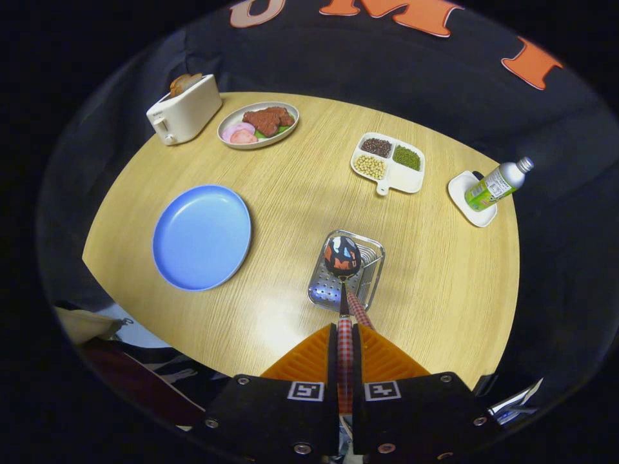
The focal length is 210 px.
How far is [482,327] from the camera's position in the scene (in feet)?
0.861

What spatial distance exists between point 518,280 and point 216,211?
674 millimetres

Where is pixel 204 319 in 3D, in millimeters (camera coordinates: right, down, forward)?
(-183, 161, 294)

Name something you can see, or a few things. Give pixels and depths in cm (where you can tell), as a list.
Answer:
- blue plate [201,236]: 34.2 cm
- white toaster [184,109]
- bottle [498,183]: 24.7 cm
- wire cutlery holder [324,290]
- round wooden table [443,290]: 29.8 cm
- spoon [342,256]: 20.3 cm

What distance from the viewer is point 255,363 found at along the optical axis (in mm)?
267

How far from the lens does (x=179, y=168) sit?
40.9cm

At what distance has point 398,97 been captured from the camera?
0.465m

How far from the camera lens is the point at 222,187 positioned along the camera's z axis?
13.61 inches

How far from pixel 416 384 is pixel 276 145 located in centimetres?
47.5

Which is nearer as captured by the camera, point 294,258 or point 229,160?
point 294,258

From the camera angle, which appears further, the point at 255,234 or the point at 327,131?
the point at 327,131

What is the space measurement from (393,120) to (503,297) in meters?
0.569

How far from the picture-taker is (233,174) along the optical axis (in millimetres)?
394

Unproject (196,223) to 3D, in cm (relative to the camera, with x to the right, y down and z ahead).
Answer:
(-20.9, -2.0, 35.1)

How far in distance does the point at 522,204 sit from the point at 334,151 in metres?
0.576

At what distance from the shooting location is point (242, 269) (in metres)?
0.325

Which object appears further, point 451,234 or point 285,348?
point 451,234

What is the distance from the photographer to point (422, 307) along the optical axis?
11.42 inches
